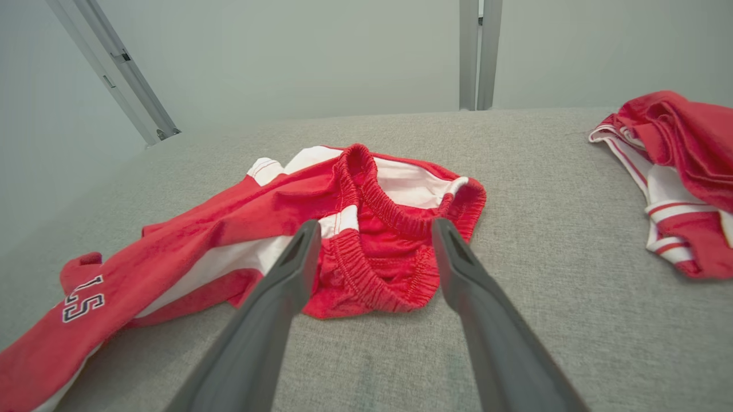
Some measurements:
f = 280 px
distance camera to the garment seen at 367,228:
20.1cm.
distance camera to the surface at 483,249:
19.7cm.
distance camera to the surface at 125,257:
19.0cm.
distance camera to the surface at 331,102:
74.5cm.
distance camera to the surface at 590,155:
25.3cm.
distance camera to the surface at 69,142:
68.4cm.
the surface at 377,232 distance from viewpoint:
20.2cm.
measured depth of the surface at 490,126:
33.1cm.
